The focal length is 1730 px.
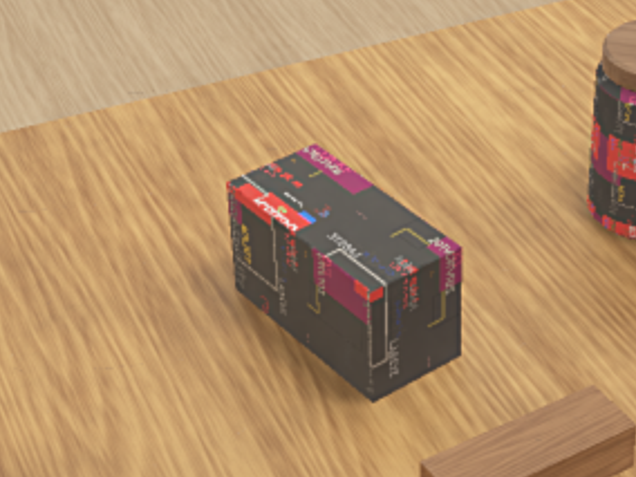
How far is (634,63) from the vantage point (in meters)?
0.951

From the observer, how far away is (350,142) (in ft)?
3.641

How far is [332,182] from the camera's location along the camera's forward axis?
940 mm

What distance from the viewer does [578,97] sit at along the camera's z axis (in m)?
1.143

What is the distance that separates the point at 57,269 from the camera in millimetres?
1012

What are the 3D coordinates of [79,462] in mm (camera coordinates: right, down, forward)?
(-120, 113, 880)

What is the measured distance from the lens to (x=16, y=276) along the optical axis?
100.9cm

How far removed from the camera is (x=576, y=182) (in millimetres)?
1063

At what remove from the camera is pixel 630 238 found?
1.012 metres

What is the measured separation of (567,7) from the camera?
4.074ft
